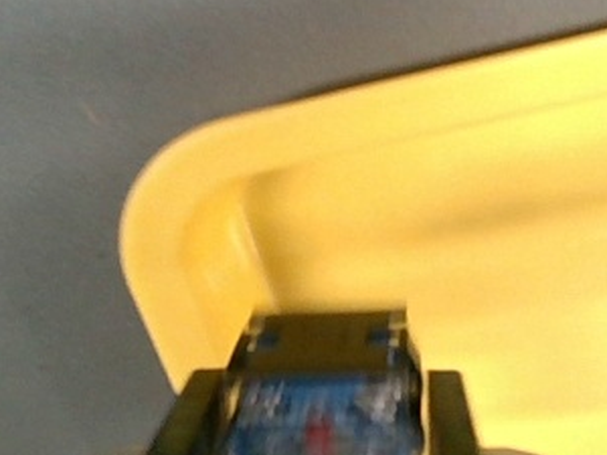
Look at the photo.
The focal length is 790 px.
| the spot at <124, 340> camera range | 24.7 centimetres |
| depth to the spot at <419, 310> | 22.9 centimetres |
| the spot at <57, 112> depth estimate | 21.1 centimetres |
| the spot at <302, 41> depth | 19.6 centimetres |
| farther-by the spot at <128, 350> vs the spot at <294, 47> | 5.2 centimetres |
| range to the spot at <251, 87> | 20.3 centimetres |
